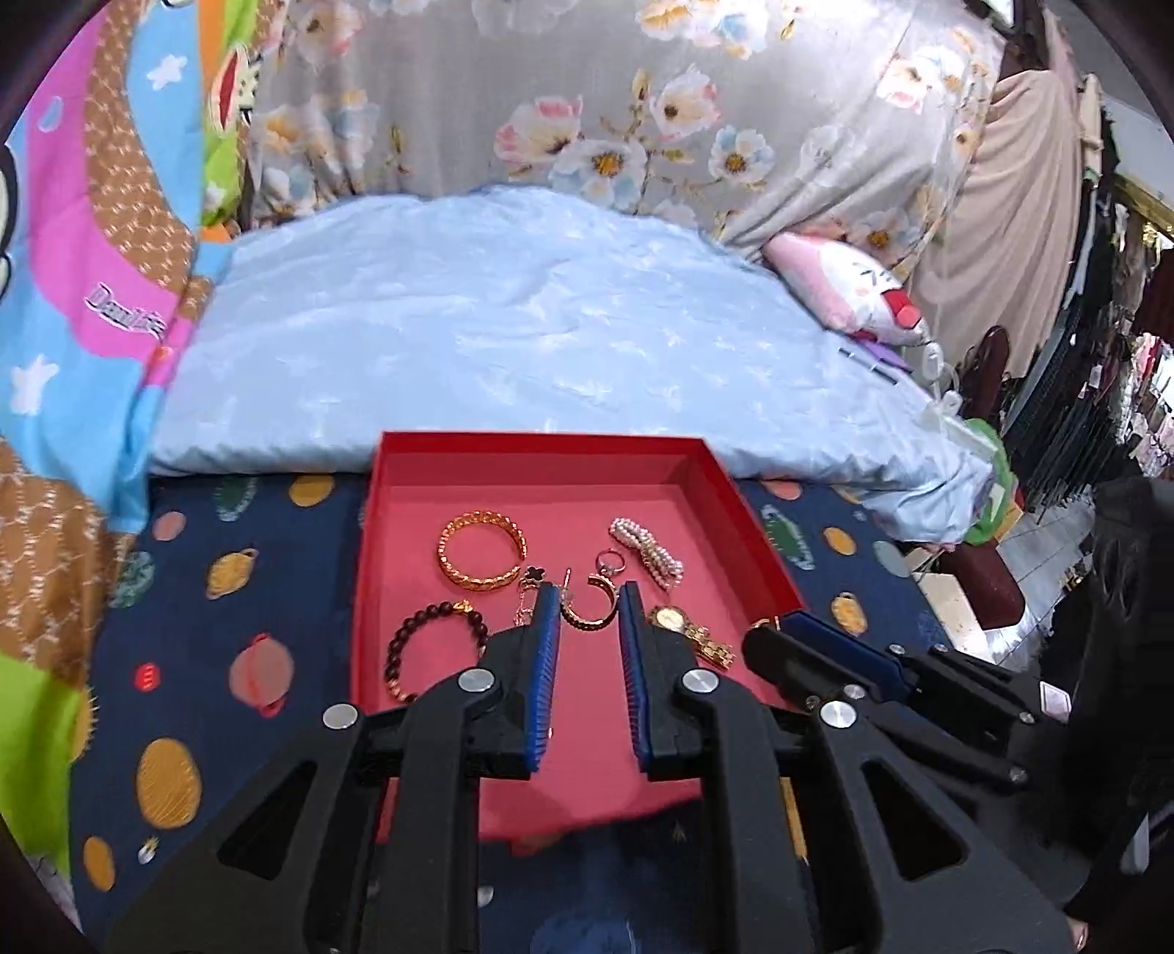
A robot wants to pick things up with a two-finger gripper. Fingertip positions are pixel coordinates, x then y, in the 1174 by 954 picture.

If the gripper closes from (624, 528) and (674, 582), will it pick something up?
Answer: No

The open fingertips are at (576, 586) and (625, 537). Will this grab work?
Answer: No

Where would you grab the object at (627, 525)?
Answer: [[624, 564], [659, 536]]

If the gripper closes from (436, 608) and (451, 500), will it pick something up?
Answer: No

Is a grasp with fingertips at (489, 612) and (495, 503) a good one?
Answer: Yes

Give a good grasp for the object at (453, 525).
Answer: [[439, 594], [524, 522]]

